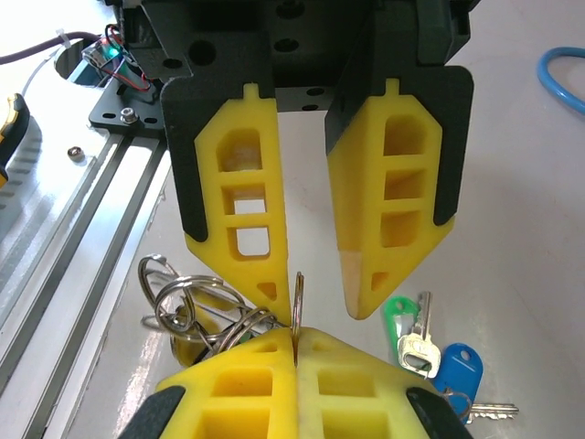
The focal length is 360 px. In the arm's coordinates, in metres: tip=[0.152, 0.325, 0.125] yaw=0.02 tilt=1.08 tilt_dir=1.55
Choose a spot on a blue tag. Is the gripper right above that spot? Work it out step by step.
Blue tag: at (460, 374)
Spot straight below the gripper: (278, 407)
Offset right in the picture ≈ 0.097 m
Offset up in the picture ≈ 0.016 m
Picture right, in the arm's axes = (cos(yaw), sin(yaw)) = (cos(0.02), sin(0.02)) = (1.000, 0.020)
Picture up, in the arm's axes = (-sin(yaw), cos(yaw)) = (-0.020, 1.000)
Move = offset right × picture right + offset up × picture up = 0.097 × (1.000, 0.020) + 0.016 × (-0.020, 1.000) = (0.097, 0.018) m
Target = tip + move = (0.152, 0.325) + (0.097, 0.018) = (0.249, 0.343) m
Length of the move = √(0.097² + 0.018²) = 0.099 m
Lined up (within 0.02 m)? 0.099 ≥ 0.02, so no
